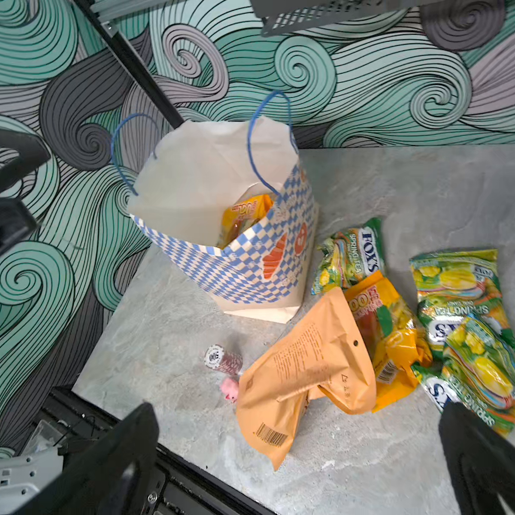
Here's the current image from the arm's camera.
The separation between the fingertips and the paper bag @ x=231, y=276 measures 36 cm.
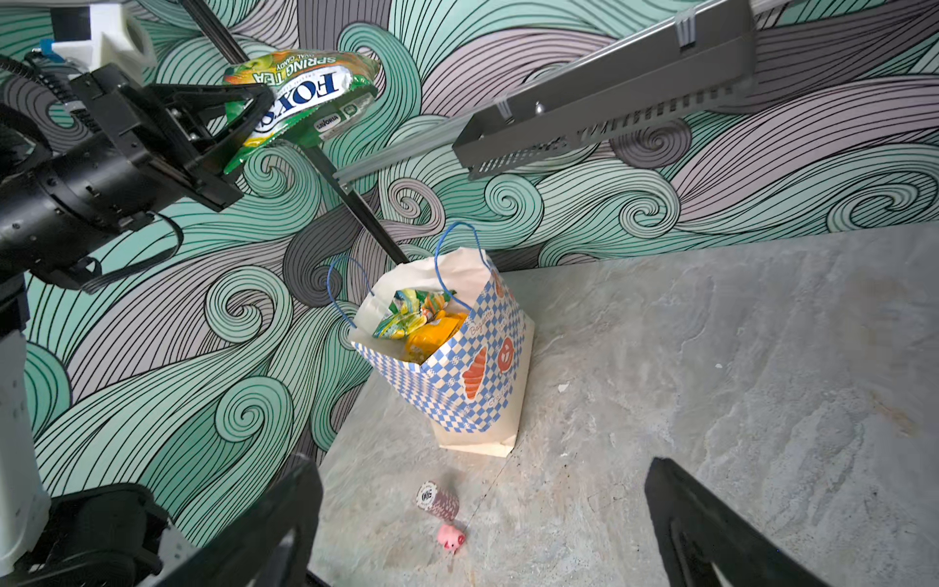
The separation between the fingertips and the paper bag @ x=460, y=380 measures 37 cm.
